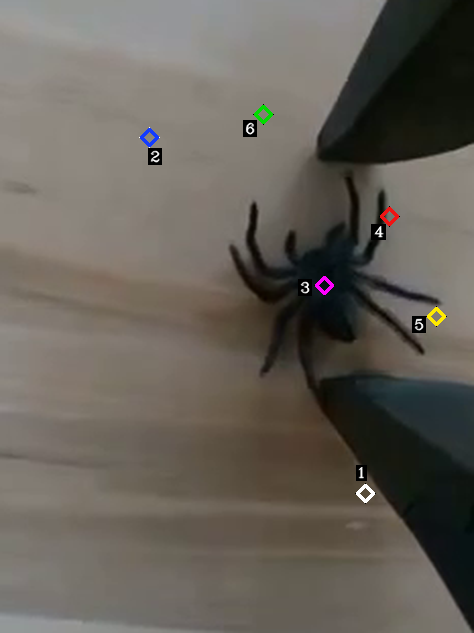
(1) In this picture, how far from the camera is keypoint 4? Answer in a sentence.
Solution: From where the picture was taken, keypoint 4 is about 110 mm away.
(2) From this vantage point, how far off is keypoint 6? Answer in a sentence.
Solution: Keypoint 6 appears at a camera distance of 107 mm.
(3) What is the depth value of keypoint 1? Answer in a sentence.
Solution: From where the picture was taken, keypoint 1 is about 107 mm away.
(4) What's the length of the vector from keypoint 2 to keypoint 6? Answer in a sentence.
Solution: As the crow flies, keypoint 2 to keypoint 6 is 19 mm.
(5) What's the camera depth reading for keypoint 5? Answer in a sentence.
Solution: Keypoint 5 has a depth from the camera of 110 mm.
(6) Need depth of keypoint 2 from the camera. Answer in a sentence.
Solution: Seen from the camera, keypoint 2 lies at a depth of 104 mm.
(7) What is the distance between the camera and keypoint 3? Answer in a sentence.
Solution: Keypoint 3 is at a depth of 107 mm.
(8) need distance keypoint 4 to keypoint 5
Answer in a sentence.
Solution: From keypoint 4 to keypoint 5 it is 18 mm.
